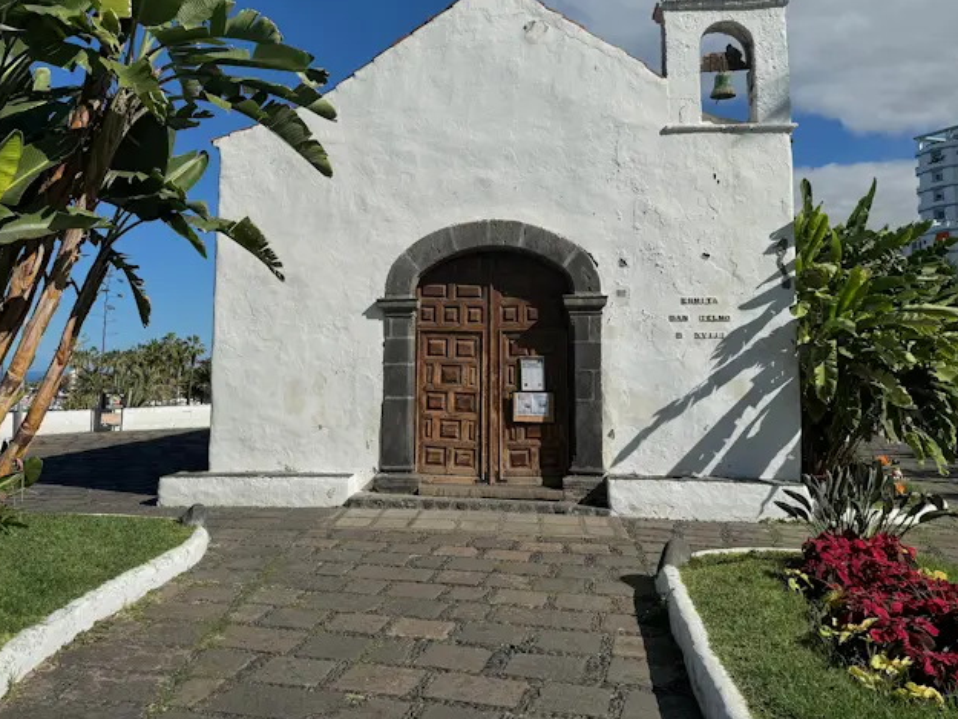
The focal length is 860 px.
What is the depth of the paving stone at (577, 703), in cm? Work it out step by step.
Edge pixels: (535, 699), (609, 710)
Physical size ≈ 35.2 cm
Apparent size = √((609 − 535)² + (710 − 699)²) = 75 px
Distance from the camera = focal length × physical size / apparent size = 860 × 35.2 / 75 = 403.6 cm
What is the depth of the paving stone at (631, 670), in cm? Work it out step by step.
Edge pixels: (607, 672), (649, 672)
Physical size ≈ 21.4 cm
Apparent size = 649 − 607 = 42 px
Distance from the camera = focal length × physical size / apparent size = 860 × 21.4 / 42 = 438.2 cm
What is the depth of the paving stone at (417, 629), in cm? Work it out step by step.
Edge pixels: (390, 626), (451, 632)
Physical size ≈ 35.0 cm
Apparent size = √((451 − 390)² + (632 − 626)²) = 61 px
Distance from the camera = focal length × physical size / apparent size = 860 × 35.0 / 61 = 493.4 cm
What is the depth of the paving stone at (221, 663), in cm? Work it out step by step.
Edge pixels: (193, 671), (256, 656)
Physical size ≈ 33.8 cm
Apparent size = √((256 − 193)² + (671 − 656)²) = 65 px
Distance from the camera = focal length × physical size / apparent size = 860 × 33.8 / 65 = 447.2 cm
